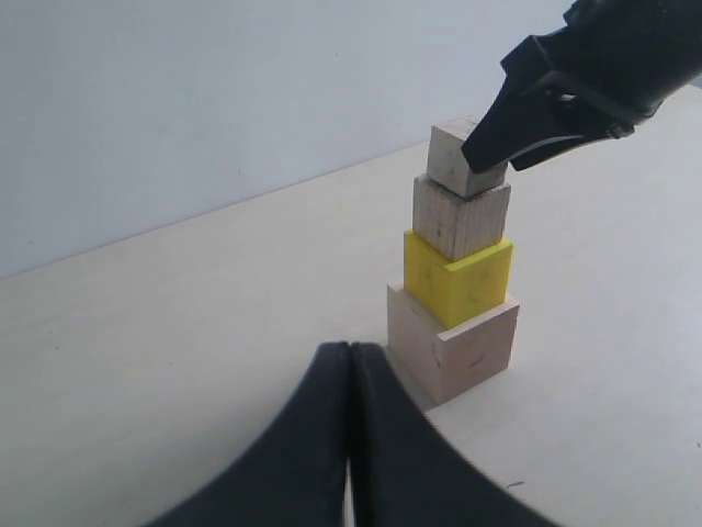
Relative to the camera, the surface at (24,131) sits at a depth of 19.9 in.
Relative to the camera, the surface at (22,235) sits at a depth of 21.9 in.
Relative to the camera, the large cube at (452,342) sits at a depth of 15.2 in.
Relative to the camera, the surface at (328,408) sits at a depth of 3.4 in.
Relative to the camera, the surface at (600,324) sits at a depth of 19.3 in.
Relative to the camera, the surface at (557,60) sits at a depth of 10.4 in.
